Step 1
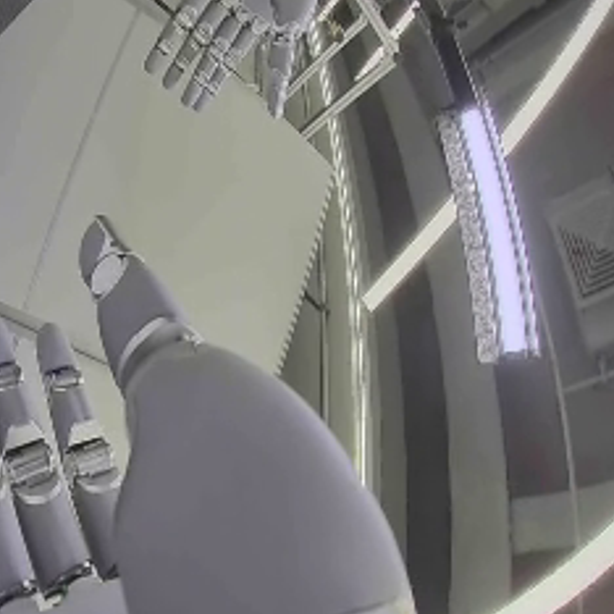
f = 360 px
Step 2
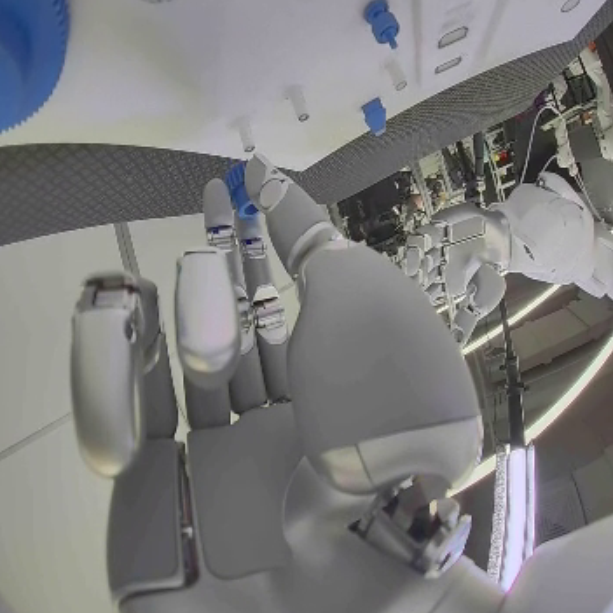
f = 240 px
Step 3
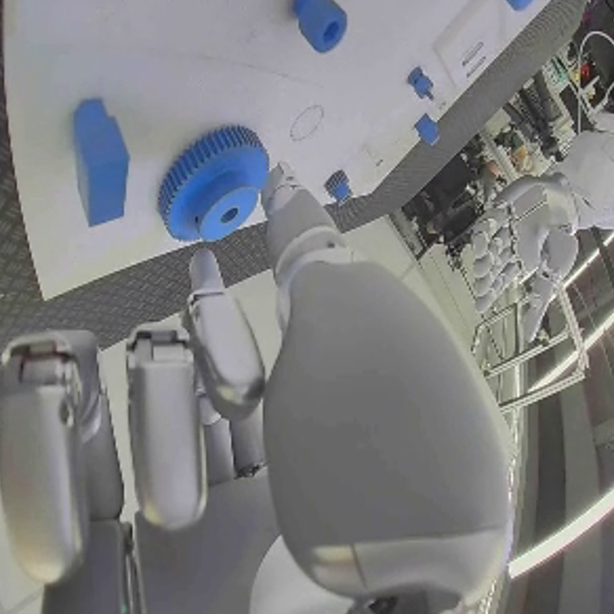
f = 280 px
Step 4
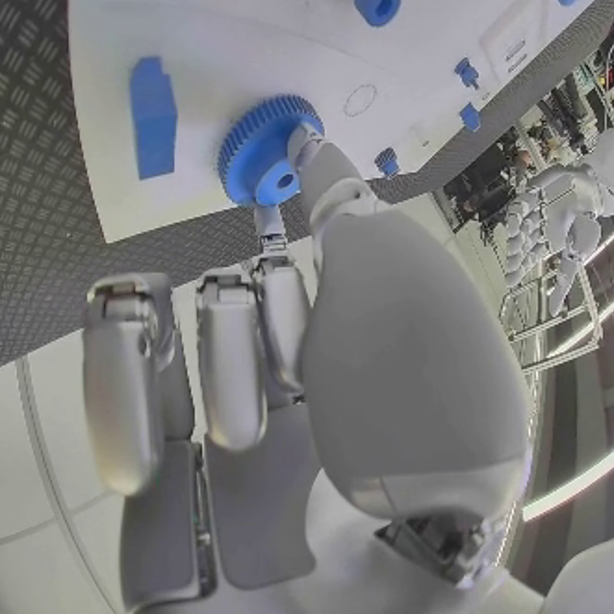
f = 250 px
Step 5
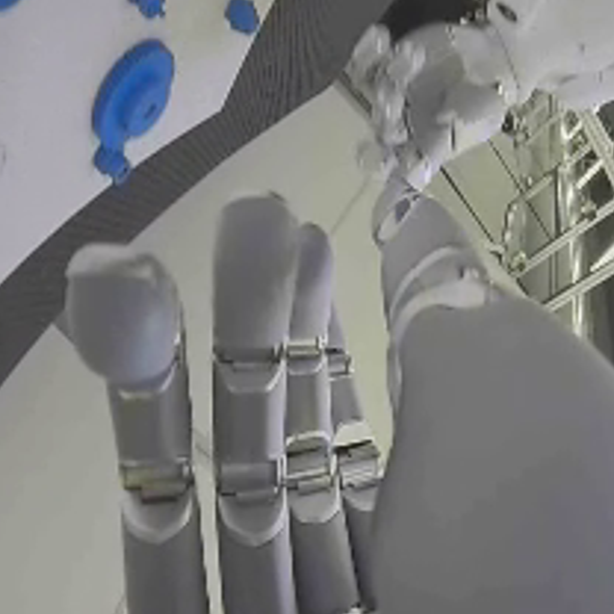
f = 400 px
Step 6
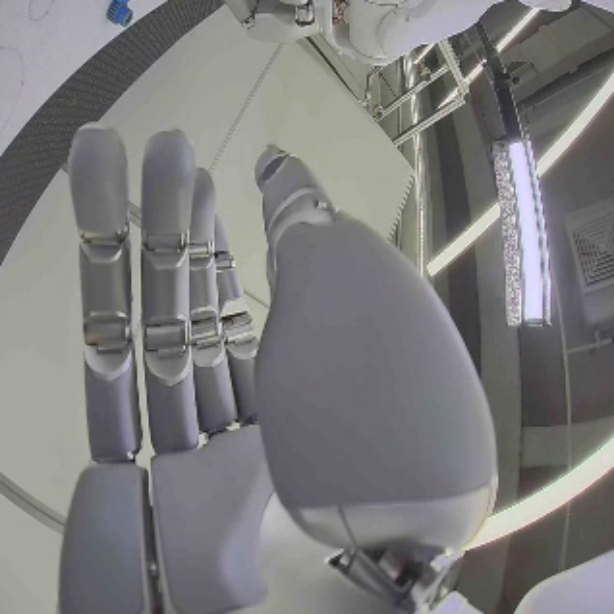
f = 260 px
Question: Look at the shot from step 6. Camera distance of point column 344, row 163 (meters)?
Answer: 1.2 m.

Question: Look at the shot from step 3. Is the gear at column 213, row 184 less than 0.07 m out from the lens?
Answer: Nope.

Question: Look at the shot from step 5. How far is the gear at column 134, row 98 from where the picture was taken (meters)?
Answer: 0.2 m.

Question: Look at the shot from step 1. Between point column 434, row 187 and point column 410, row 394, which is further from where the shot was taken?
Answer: Point column 434, row 187.

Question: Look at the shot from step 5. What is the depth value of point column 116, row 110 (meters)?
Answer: 0.2 m.

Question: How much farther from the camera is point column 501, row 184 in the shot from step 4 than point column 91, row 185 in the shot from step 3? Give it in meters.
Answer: 1.3 m.

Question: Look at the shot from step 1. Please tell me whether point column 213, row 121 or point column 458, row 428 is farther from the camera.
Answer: Point column 458, row 428.

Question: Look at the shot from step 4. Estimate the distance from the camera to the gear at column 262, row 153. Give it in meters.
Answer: 0.1 m.

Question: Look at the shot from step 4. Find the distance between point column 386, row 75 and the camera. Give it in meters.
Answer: 0.1 m.

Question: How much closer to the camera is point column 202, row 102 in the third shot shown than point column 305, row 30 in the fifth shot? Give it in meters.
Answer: 0.4 m.

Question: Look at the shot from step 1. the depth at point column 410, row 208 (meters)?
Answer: 2.8 m.

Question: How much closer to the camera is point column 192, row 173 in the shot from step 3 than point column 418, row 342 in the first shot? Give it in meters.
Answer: 2.4 m.

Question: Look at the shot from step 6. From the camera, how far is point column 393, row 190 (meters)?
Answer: 1.4 m.

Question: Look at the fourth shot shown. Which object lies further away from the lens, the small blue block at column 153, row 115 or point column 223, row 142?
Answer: Point column 223, row 142.

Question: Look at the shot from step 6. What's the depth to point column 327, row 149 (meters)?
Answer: 1.1 m.

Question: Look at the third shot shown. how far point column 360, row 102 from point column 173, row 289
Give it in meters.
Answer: 0.2 m.

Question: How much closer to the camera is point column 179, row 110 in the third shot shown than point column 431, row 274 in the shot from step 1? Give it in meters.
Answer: 2.5 m.

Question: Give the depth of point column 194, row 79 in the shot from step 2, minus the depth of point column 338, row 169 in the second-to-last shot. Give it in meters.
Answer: -1.1 m.

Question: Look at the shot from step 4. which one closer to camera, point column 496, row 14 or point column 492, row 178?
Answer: Point column 496, row 14.

